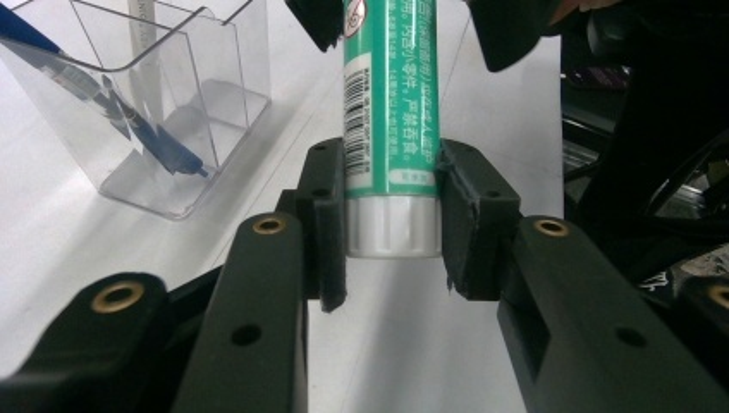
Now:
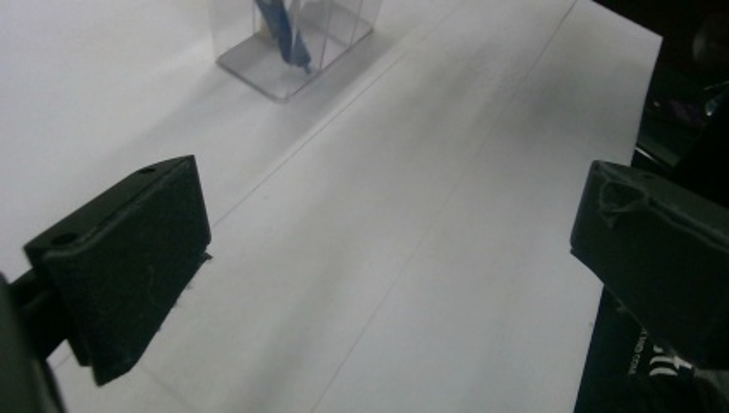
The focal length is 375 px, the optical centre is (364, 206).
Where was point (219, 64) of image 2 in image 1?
[102, 193]
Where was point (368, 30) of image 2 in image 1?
[265, 102]
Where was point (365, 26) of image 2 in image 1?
[260, 100]
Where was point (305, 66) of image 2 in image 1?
[198, 170]
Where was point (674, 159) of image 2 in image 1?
[610, 124]
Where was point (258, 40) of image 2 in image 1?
[135, 163]
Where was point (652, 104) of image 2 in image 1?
[574, 76]
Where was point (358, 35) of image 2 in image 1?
[254, 112]
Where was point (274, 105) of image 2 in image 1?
[174, 224]
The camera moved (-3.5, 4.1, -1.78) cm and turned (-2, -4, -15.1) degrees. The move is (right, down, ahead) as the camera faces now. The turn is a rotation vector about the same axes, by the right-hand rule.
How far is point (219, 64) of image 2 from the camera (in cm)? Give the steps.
Match in image 1: (102, 193)
Lens distortion: small
Without the rotation = (102, 193) rotated by (2, 4, 15.1) degrees = (151, 119)
Shift in x = 151 - 219 = -68 px
Pixels from centre = 151 - 364 = -213 px
Depth = (focal length × move right - pixels from centre × move ahead) / shift = (375 × (-3.5) - (-213) × (-1.78)) / (-68) = (-1312.5 - 379.14) / (-68) = -1691.64 / (-68) = 24.9 cm
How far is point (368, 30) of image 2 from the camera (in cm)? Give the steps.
Match in image 1: (265, 102)
Lens distortion: small
Without the rotation = (265, 102) rotated by (2, 4, 15.1) degrees = (323, 71)
Shift in x = 323 - 368 = -45 px
Pixels from centre = 323 - 364 = -41 px
Depth = (focal length × move right - pixels from centre × move ahead) / shift = (375 × (-3.5) - (-41) × (-1.78)) / (-45) = (-1312.5 - 72.98) / (-45) = -1385.48 / (-45) = 30.8 cm
